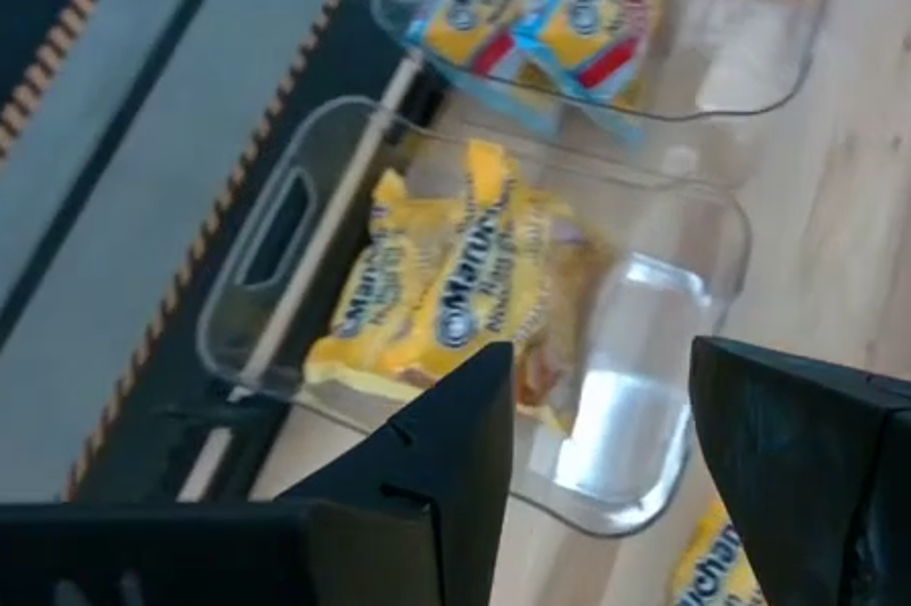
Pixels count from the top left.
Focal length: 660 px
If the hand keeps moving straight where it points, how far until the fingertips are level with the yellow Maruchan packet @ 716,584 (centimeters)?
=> ~15.1 cm
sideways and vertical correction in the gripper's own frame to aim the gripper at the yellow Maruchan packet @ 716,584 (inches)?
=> Right 3.0 in, then down 8.1 in
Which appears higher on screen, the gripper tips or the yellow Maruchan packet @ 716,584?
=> The gripper tips
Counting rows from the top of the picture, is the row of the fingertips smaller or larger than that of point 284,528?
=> Smaller
